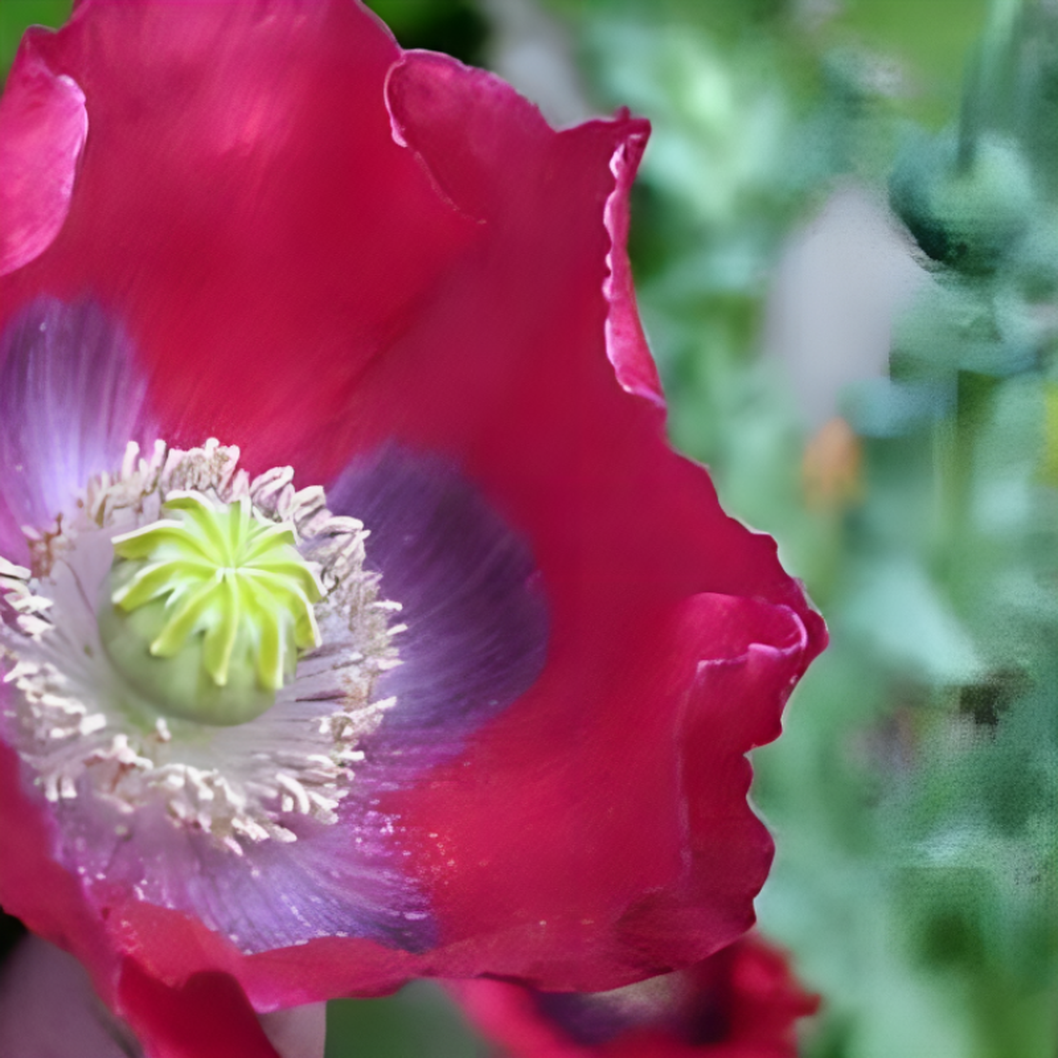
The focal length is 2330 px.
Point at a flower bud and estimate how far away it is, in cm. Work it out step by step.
Pixel: (964, 199)
Edges: (897, 164), (1025, 230)
Size in pixels = sqrt((1025 - 897)^2 + (230 - 164)^2) = 144 px
Actual size: about 2.0 cm
Distance = focal length * actual size / size in pixels = 2330 * 2.0 / 144 = 32.4 cm
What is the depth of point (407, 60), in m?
0.29
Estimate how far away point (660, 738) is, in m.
0.28
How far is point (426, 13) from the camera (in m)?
0.32
